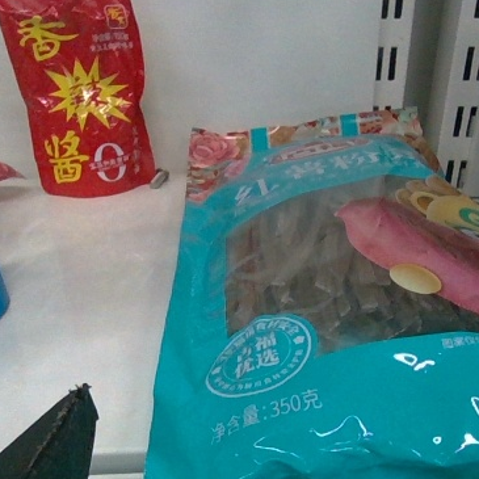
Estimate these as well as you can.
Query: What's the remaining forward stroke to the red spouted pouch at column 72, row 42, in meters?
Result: The approach depth from the fingertips to the red spouted pouch at column 72, row 42 is about 0.356m.
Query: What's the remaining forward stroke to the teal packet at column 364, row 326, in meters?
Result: The approach depth from the fingertips to the teal packet at column 364, row 326 is about 0.087m.
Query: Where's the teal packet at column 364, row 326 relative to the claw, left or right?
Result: Compared with the jaws, the teal packet at column 364, row 326 is off to the right.
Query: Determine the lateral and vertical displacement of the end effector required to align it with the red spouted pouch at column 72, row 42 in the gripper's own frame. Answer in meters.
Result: Aligning the claw with the red spouted pouch at column 72, row 42 in the gripper's frame takes 0.146m to the left and 0.032m up.
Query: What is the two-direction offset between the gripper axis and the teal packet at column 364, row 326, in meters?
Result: To center the teal packet at column 364, row 326 on the tool axis, the gripper moves 0.030m to the right and 0.040m down.
